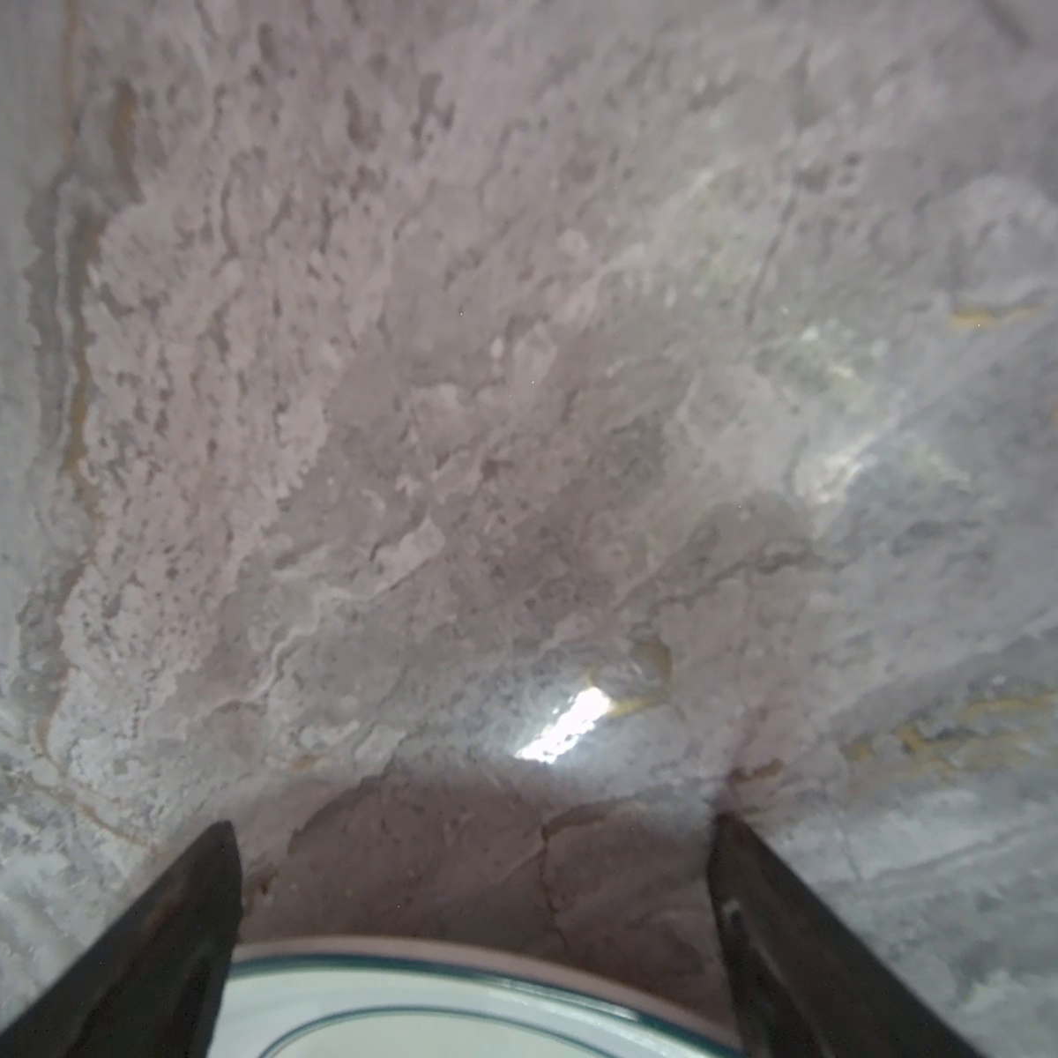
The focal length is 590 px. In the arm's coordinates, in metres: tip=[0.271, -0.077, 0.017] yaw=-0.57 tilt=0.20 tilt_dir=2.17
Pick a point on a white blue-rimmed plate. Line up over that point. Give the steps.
White blue-rimmed plate: pixel (333, 997)
Spot straight below the gripper: (473, 811)
Gap right in the image ≈ -0.025 m
Gap up in the image ≈ -0.042 m
Image right, in the arm's axes = (cos(yaw), sin(yaw)) = (cos(-0.57), sin(-0.57)) = (0.842, -0.540)
Image up, in the arm's axes = (-sin(yaw), cos(yaw)) = (0.540, 0.842)
Move = gap right × image right + gap up × image up = -0.025 × (0.842, -0.540) + (-0.042) × (0.540, 0.842) = (-0.044, -0.022) m
Target = tip + move = (0.271, -0.077) + (-0.044, -0.022) = (0.227, -0.099) m
Length of the move = √((-0.044)² + (-0.022)²) = 0.049 m
Lined up to begin with (within 0.02 m)? 0.049 ≥ 0.02, so no
